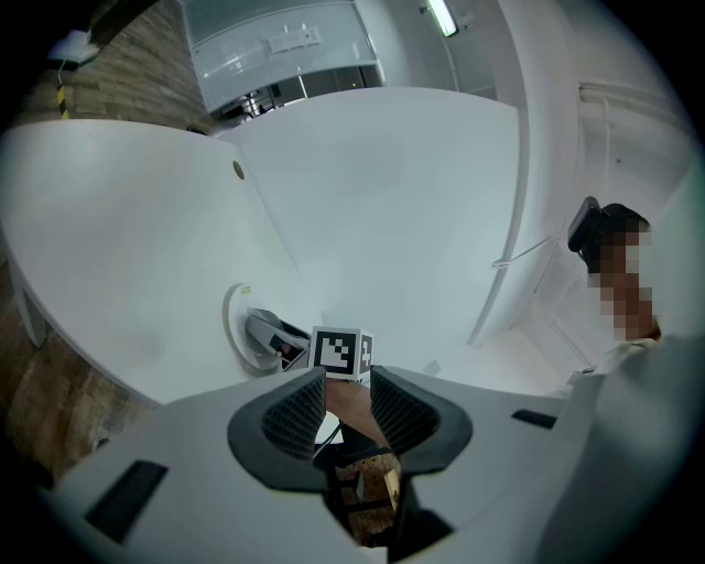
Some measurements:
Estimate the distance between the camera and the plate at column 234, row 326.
About 22.0 centimetres

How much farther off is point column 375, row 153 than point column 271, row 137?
About 10.8 centimetres

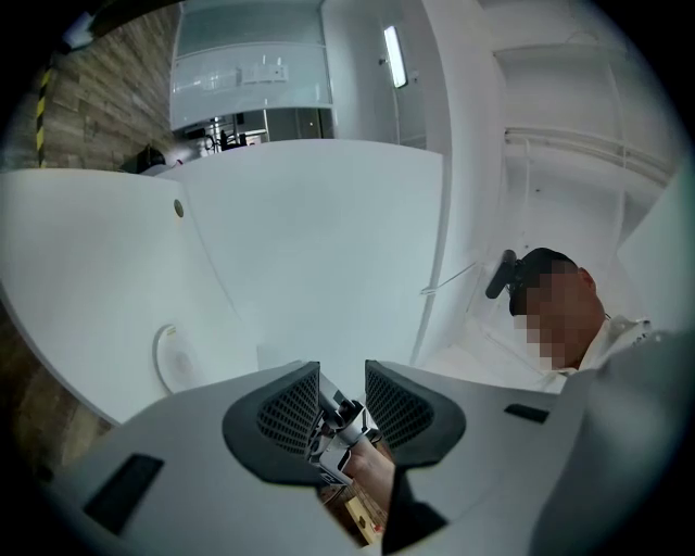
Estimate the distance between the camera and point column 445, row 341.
About 211.0 centimetres

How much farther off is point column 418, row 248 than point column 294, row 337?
About 19.4 centimetres

